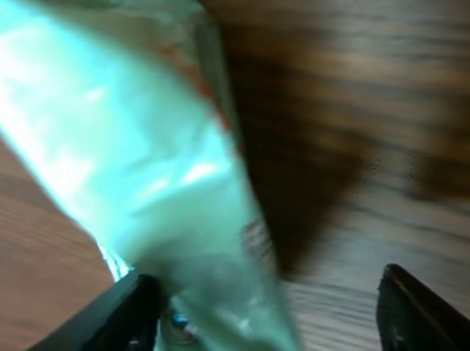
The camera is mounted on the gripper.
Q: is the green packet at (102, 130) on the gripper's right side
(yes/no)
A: no
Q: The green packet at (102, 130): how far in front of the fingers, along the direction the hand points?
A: 0.6cm
